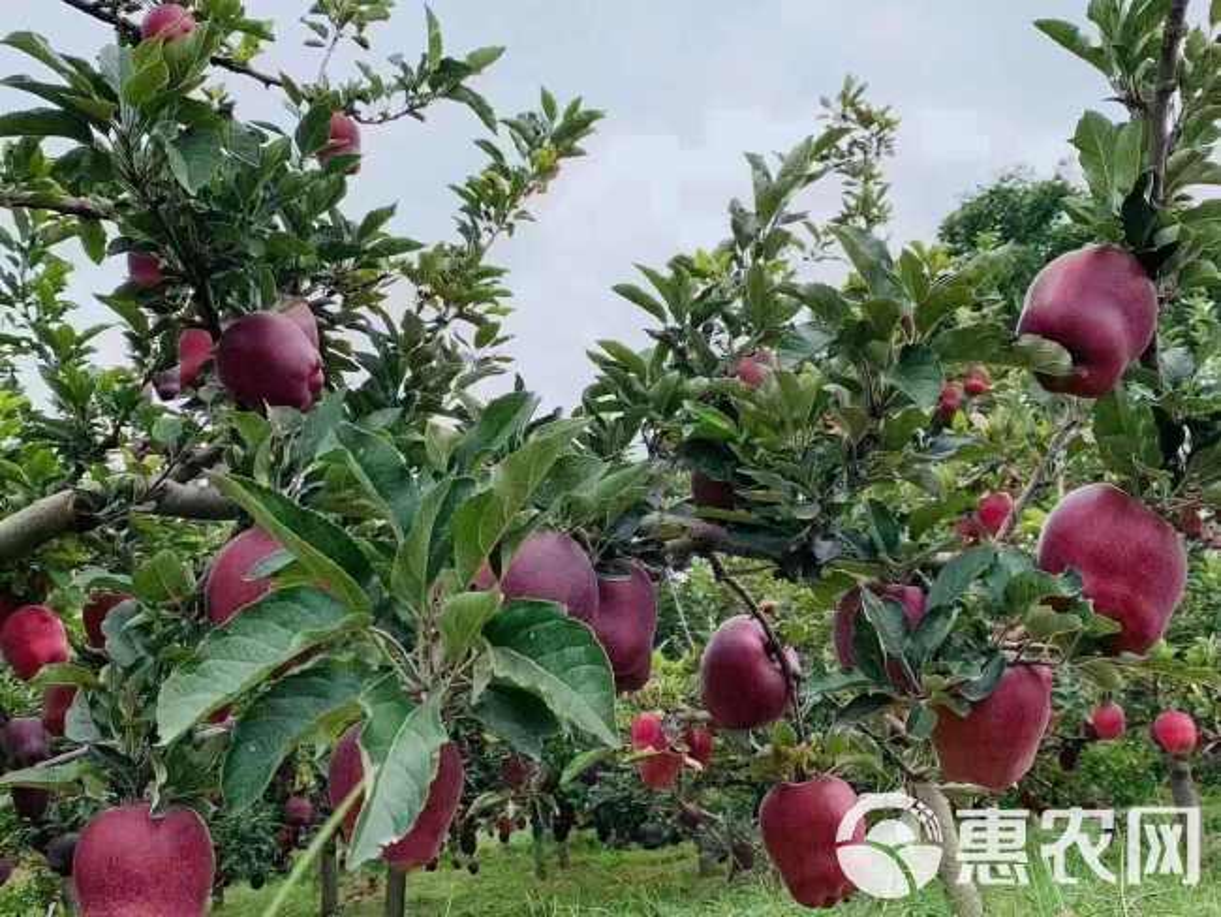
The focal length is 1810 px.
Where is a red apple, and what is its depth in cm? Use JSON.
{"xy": [1118, 560], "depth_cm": 98.1}
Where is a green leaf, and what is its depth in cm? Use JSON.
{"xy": [248, 654], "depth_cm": 72.1}
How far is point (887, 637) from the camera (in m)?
0.953
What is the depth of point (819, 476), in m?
1.006
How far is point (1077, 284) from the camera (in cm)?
96.7
